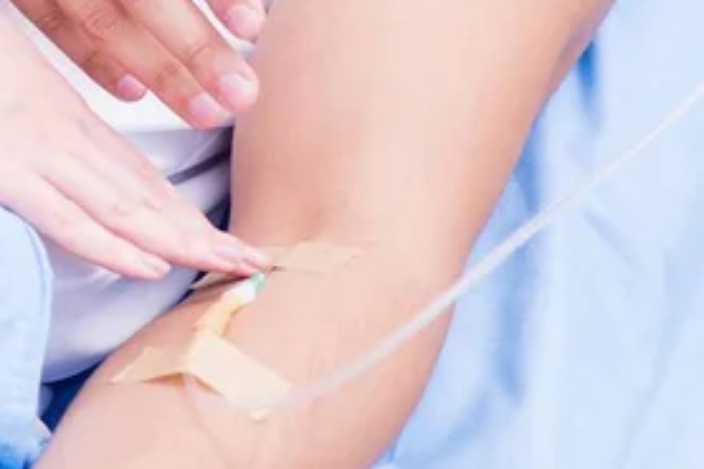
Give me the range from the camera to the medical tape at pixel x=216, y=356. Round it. 104 cm.
